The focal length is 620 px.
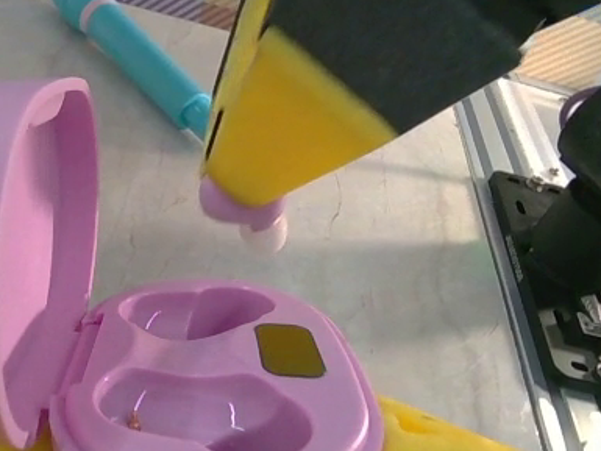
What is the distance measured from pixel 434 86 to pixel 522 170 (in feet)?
1.51

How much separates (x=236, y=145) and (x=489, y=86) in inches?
23.24

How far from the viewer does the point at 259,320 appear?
93 mm

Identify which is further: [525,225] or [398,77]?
[525,225]

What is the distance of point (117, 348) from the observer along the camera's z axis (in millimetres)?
80

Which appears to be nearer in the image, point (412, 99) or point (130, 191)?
point (412, 99)

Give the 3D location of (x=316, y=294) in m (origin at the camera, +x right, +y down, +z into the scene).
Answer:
(0.009, 0.042, 0.381)

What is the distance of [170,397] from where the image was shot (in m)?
0.07

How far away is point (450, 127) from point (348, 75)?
477 millimetres

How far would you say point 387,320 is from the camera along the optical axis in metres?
0.38

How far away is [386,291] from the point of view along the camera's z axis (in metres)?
0.40

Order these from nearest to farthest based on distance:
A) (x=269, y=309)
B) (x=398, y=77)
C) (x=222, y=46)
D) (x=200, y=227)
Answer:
(x=269, y=309), (x=398, y=77), (x=200, y=227), (x=222, y=46)

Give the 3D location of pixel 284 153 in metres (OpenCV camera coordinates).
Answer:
(-0.004, -0.015, 0.133)

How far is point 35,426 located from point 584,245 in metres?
0.41

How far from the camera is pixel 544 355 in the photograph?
39.9 cm

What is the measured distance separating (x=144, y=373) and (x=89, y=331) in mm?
15

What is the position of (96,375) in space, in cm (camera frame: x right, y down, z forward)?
(-2.5, 1.8, 7.2)

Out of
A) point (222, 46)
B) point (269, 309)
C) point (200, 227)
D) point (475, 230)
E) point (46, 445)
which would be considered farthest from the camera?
point (222, 46)

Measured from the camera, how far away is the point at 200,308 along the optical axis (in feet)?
0.33

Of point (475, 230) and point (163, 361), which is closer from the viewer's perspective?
point (163, 361)

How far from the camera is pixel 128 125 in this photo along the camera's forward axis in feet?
1.45

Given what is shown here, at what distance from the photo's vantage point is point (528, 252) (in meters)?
0.46

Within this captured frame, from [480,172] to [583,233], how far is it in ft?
0.45
